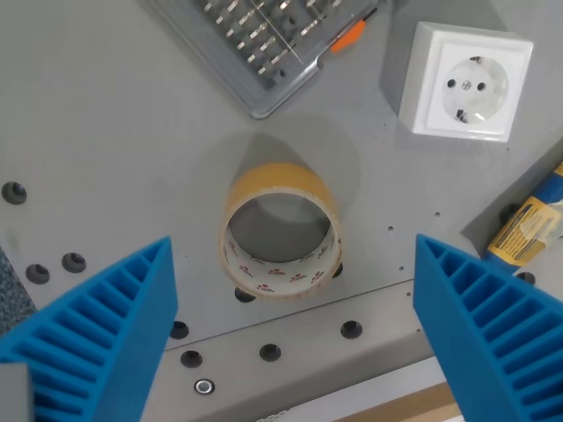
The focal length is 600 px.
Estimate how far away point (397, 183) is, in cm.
44.6
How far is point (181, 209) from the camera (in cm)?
44.9
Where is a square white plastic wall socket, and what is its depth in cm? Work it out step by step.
Position in the image: (466, 72)
Endpoints: (408, 72), (520, 94)
Apparent size = sqrt((520 - 408)^2 + (94 - 72)^2) = 114 px
Actual size ≈ 7.1 cm
Depth = focal length * actual size / apparent size = 600 * 7.1 / 114 = 37.4 cm
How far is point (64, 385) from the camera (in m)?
0.100
